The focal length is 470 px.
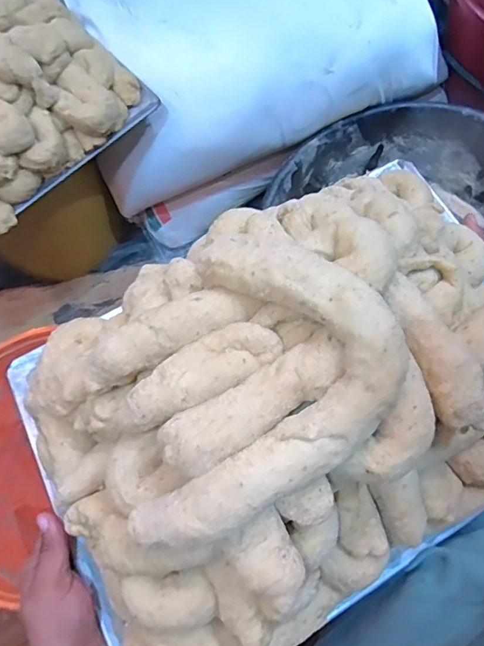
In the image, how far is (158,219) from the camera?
0.945 metres

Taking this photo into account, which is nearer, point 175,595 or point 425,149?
point 175,595

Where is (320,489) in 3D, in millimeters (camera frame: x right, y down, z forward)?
(49, 103, 286)

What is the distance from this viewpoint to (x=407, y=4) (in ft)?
2.446

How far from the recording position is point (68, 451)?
1.258ft

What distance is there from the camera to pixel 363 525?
332mm

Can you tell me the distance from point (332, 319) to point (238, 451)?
0.098 meters

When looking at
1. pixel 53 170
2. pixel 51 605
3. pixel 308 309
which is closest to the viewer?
pixel 308 309

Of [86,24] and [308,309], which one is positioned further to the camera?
[86,24]

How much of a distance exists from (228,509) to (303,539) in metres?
0.077

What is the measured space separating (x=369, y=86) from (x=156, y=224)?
47.1 centimetres

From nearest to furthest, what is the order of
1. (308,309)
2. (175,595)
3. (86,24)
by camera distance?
(308,309)
(175,595)
(86,24)

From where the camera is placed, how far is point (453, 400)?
0.290 meters

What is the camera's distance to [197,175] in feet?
2.665

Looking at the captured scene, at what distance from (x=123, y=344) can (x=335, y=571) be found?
0.746 feet

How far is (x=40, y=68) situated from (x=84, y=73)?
54mm

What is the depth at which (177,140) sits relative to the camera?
2.486ft

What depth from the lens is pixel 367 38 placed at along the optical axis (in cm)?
73.1

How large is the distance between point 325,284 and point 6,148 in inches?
20.27

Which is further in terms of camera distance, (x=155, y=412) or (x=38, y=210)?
(x=38, y=210)

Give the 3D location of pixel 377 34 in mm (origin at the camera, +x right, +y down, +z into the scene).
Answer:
(223, -471, 732)

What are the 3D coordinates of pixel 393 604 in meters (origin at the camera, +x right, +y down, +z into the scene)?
(0.121, 0.223, 0.360)

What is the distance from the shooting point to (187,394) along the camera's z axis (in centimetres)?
29.4
